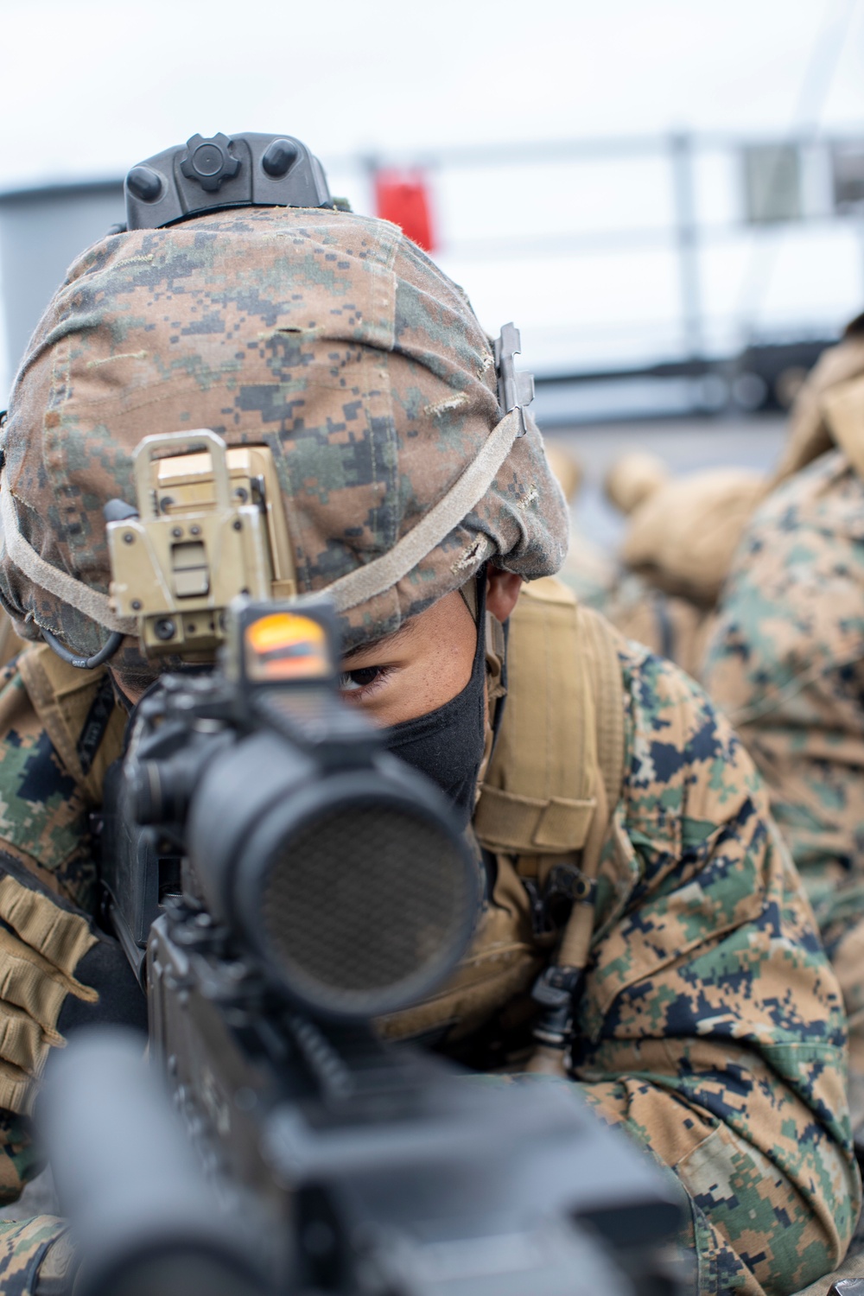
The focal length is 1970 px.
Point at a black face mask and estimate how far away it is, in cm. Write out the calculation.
Position in the image: (449, 733)
Edges: (460, 824), (483, 578)
Size in pixels = sqrt((483 - 460)^2 + (824 - 578)^2) = 247 px
True size: about 10.8 cm
Distance from the camera = focal length * true size / size in pixels = 1970 * 10.8 / 247 = 86.1 cm
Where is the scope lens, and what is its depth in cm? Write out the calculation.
Position in the image: (367, 909)
Edges: (292, 987), (439, 829)
Size in pixels = sqrt((439 - 292)^2 + (987 - 829)^2) = 216 px
True size: about 6.3 cm
Distance from the camera = focal length * true size / size in pixels = 1970 * 6.3 / 216 = 57.5 cm
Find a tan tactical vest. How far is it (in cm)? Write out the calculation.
Position in the image: (511, 805)
Edges: (41, 717), (610, 810)
Size in pixels = sqrt((610 - 41)^2 + (810 - 717)^2) = 577 px
True size: about 28.5 cm
Distance from the camera = focal length * true size / size in pixels = 1970 * 28.5 / 577 = 97.3 cm
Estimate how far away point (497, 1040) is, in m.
1.024
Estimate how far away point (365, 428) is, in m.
0.795
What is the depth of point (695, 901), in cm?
94.6
